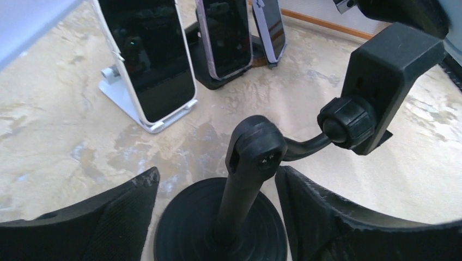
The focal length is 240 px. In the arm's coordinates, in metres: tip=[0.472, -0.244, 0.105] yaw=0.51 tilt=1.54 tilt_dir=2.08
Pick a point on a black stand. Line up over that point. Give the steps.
Black stand: at (220, 225)
Spot straight below the gripper: (217, 216)
Offset right in the picture ≈ 0.002 m
Offset up in the picture ≈ -0.021 m
Picture right, in the arm's axes = (cos(yaw), sin(yaw)) = (cos(0.51), sin(0.51)) = (0.873, 0.488)
Picture up, in the arm's axes = (-sin(yaw), cos(yaw)) = (-0.488, 0.873)
Move = offset right × picture right + offset up × picture up = 0.002 × (0.873, 0.488) + (-0.021) × (-0.488, 0.873) = (0.012, -0.017) m
Target = tip + move = (0.472, -0.244) + (0.012, -0.017) = (0.484, -0.261) m
Distance to move = √(0.012² + (-0.017)²) = 0.021 m
Lined up before moving (within 0.02 m)? 0.021 ≥ 0.02, so no
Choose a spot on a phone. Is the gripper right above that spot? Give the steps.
Phone: at (222, 13)
Spot straight below the gripper: (217, 216)
Offset right in the picture ≈ -0.008 m (measured parallel to the ground, though from here the point appears right of the landing spot)
Offset up in the picture ≈ 0.209 m
Picture right, in the arm's axes = (cos(yaw), sin(yaw)) = (cos(0.51), sin(0.51)) = (0.873, 0.488)
Picture up, in the arm's axes = (-sin(yaw), cos(yaw)) = (-0.488, 0.873)
Move = offset right × picture right + offset up × picture up = -0.008 × (0.873, 0.488) + 0.209 × (-0.488, 0.873) = (-0.109, 0.179) m
Target = tip + move = (0.472, -0.244) + (-0.109, 0.179) = (0.363, -0.065) m
Distance to move = √((-0.109)² + 0.179²) = 0.210 m
Lined up (within 0.02 m)? 0.210 ≥ 0.02, so no
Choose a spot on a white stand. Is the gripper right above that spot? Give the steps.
White stand: at (113, 88)
Spot straight below the gripper: (217, 216)
Offset right in the picture ≈ -0.136 m
Offset up in the picture ≈ 0.152 m
Picture right, in the arm's axes = (cos(yaw), sin(yaw)) = (cos(0.51), sin(0.51)) = (0.873, 0.488)
Picture up, in the arm's axes = (-sin(yaw), cos(yaw)) = (-0.488, 0.873)
Move = offset right × picture right + offset up × picture up = -0.136 × (0.873, 0.488) + 0.152 × (-0.488, 0.873) = (-0.193, 0.066) m
Target = tip + move = (0.472, -0.244) + (-0.193, 0.066) = (0.279, -0.178) m
Distance to move = √((-0.193)² + 0.066²) = 0.204 m
Lined up (within 0.02 m)? 0.204 ≥ 0.02, so no
